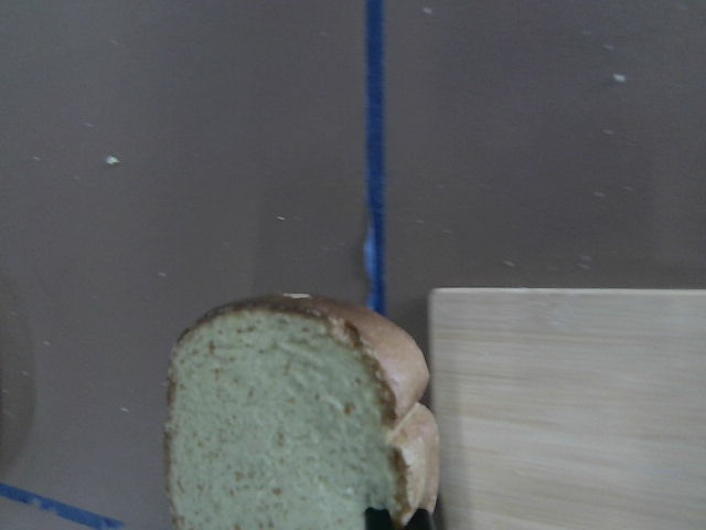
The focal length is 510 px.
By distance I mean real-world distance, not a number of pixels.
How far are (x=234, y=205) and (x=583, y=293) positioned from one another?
192 mm

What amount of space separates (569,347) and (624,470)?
50 mm

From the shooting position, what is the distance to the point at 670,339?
0.189 meters

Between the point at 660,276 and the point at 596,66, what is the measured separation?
0.091 metres

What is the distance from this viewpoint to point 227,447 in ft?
0.562

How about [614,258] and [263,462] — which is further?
[614,258]

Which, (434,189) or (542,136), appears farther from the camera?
(434,189)

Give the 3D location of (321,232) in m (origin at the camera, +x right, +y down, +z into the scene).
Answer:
(-0.018, -0.016, 0.272)

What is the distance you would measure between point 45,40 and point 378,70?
27.1 centimetres

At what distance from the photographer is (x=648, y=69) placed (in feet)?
0.680

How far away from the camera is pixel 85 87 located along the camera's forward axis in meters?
0.352

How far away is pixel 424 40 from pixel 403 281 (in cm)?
11.8

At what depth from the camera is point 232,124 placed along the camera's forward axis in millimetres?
298

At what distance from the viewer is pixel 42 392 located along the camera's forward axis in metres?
0.370

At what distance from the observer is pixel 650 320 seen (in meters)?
0.192

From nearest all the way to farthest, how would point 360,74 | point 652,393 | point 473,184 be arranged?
point 652,393
point 473,184
point 360,74

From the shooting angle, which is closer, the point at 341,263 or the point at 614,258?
the point at 614,258

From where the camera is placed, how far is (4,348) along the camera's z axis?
1.281ft

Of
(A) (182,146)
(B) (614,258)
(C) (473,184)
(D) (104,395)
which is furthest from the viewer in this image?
(D) (104,395)

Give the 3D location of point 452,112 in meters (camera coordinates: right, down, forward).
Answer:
(0.047, -0.072, 0.242)

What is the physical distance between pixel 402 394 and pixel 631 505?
4.50 inches

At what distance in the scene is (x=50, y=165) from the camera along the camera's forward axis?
367 millimetres

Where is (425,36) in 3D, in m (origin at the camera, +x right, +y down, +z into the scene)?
(0.034, -0.110, 0.248)
